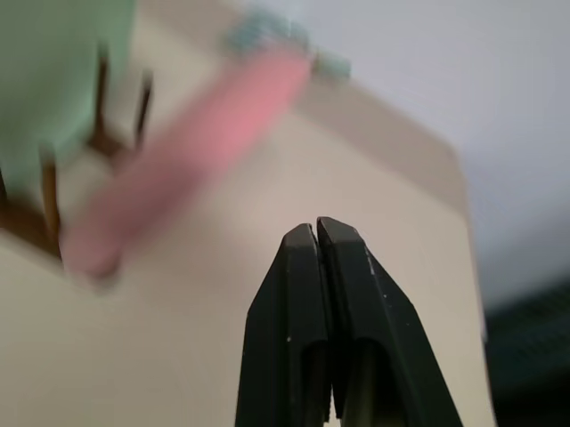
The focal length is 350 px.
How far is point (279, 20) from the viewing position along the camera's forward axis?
0.560 meters

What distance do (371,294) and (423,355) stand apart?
0.013m

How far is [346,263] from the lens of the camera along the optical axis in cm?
7.1

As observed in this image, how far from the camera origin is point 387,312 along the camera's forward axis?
0.062m

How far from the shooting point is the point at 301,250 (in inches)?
2.99

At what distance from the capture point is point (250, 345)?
0.060 meters

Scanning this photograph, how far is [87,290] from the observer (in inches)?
9.99

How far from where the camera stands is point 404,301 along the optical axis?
0.067 meters

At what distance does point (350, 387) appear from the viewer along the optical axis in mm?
63

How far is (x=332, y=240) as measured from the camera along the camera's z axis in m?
0.078

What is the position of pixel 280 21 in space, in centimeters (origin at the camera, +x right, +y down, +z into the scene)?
(0.0, -30.7, 56.2)

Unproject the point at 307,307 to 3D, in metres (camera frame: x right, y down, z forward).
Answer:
(0.005, 0.017, 0.063)

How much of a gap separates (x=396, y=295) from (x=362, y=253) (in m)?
0.011

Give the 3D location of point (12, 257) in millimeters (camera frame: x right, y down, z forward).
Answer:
(-190, 32, 247)
